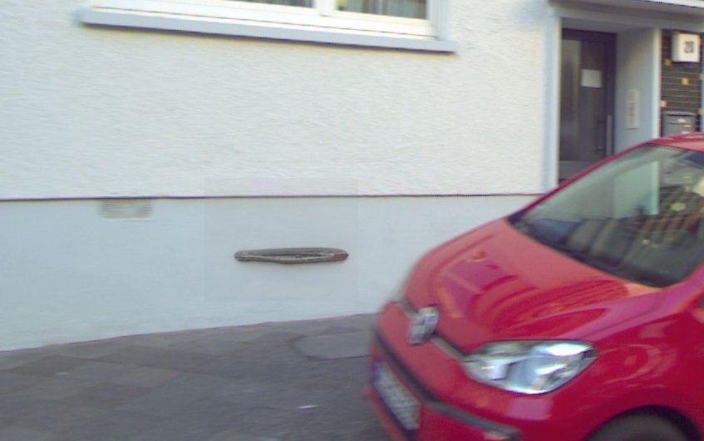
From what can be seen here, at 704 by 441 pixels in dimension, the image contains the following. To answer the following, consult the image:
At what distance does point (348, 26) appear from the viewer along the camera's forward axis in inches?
235

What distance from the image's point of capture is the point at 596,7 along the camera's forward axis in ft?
21.6

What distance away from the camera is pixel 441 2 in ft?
20.0

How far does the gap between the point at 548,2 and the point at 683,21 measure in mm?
1506

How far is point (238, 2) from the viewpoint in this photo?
6023mm

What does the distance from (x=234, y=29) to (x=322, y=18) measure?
0.70 meters

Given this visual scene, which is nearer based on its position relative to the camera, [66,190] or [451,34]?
[66,190]

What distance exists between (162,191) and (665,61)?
4.35 meters

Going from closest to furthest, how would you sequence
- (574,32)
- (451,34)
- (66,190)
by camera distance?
(66,190) < (451,34) < (574,32)

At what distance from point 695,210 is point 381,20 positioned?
8.96ft

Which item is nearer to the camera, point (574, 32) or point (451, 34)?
point (451, 34)

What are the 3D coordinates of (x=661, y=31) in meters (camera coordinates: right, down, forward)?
(2.71, -1.59, 6.80)

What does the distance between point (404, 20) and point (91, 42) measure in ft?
7.77

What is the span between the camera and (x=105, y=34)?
5.29 meters

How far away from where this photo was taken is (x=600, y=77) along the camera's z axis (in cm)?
723

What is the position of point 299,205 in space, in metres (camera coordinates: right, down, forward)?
(-0.36, -0.11, 5.99)

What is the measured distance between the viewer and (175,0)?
5.56m

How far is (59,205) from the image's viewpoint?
5.33 m

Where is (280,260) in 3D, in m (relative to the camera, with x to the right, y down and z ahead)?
(-0.48, 0.26, 5.97)

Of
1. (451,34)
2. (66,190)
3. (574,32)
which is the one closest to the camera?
(66,190)

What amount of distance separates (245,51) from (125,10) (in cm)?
77

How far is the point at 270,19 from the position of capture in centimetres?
578
